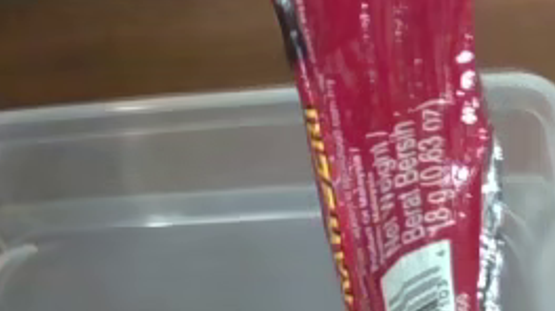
> Distance of the surface at (x=135, y=72) relative to the surface at (x=47, y=204)?
9.6 cm
> Where along the depth axis is the surface at (x=68, y=9), counting from the camera?
47.5 cm
> Estimate how far the surface at (x=530, y=93) lies from the surface at (x=335, y=297) in the physical scene.
14.4 cm
> Camera distance of the surface at (x=135, y=72)?
43.7 cm
> Estimate depth: the surface at (x=181, y=93).
42.1 cm
> How far does the camera sit from the surface at (x=47, y=204)?
39.6 cm
